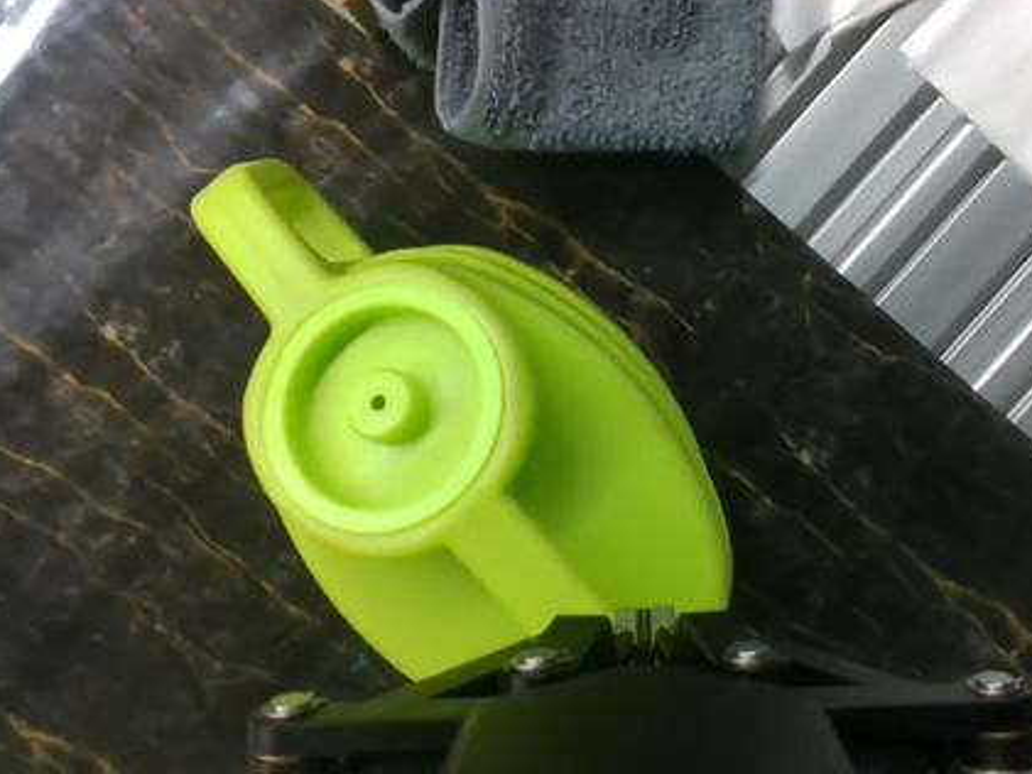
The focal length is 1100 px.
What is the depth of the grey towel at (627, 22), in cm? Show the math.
True size ≈ 15.2 cm
Edge pixels: (383, 22), (766, 22)
Size in the image = 766 - 383 = 383 px
Distance = focal length × true size / size in the image = 1100 × 15.2 / 383 = 43.7 cm
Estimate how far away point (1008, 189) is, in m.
0.48
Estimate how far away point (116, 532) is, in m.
0.46
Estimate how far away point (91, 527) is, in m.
0.46
